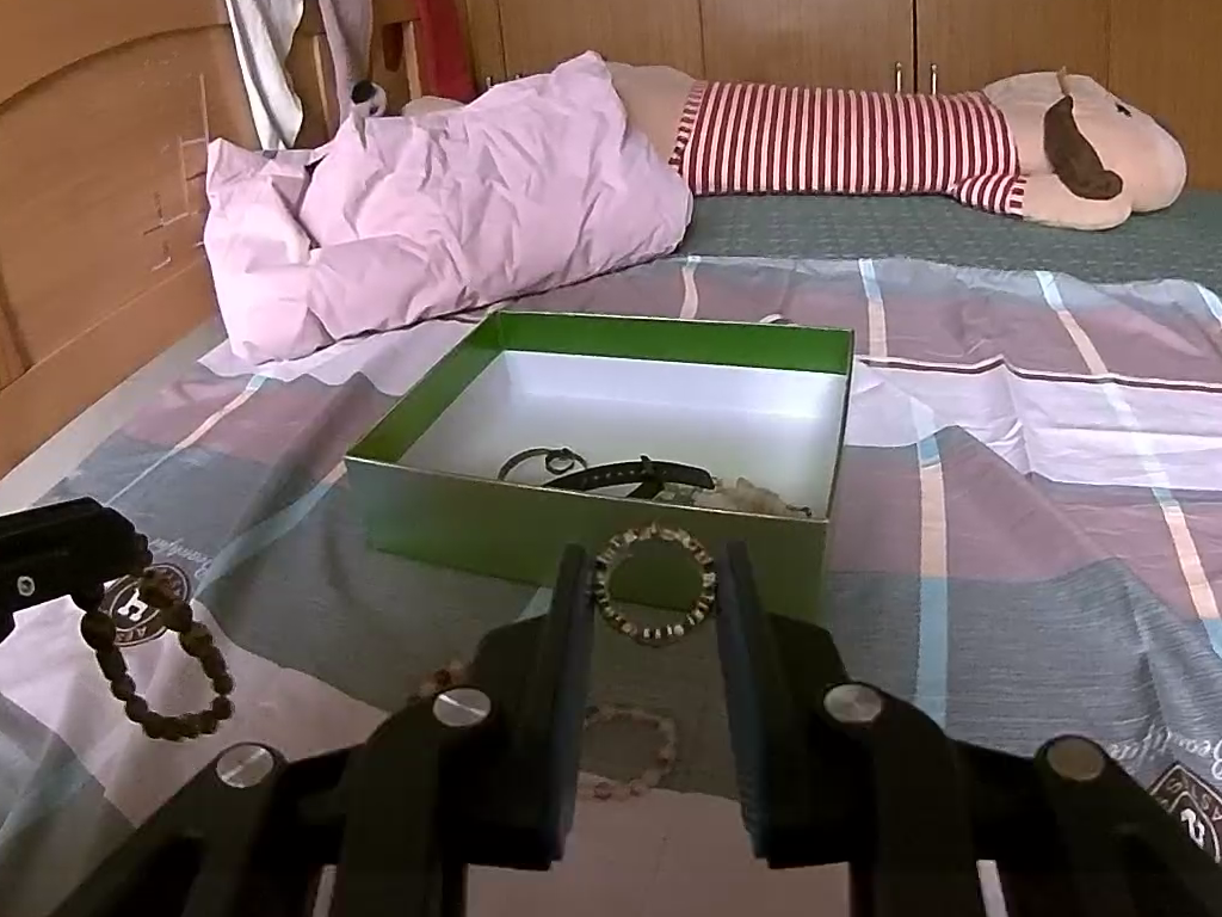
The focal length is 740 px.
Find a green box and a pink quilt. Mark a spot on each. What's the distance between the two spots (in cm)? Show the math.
Green box: at (753, 402), depth ≈ 53.3 cm
Pink quilt: at (514, 192), depth ≈ 76.5 cm
Difference across the image ≈ 31.3 cm
Depth difference = 76.5 - 53.3 = 23.2 cm
Distance = sqrt(difference across the image^2 + depth difference^2) = sqrt(31.3^2 + 23.2^2) = 39.0 cm
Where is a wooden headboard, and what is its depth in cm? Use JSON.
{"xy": [57, 106], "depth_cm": 49.1}
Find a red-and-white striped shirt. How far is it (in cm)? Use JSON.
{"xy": [746, 139], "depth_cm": 106.4}
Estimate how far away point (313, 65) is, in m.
0.884
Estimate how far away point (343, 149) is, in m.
0.751
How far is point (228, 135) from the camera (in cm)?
74.8
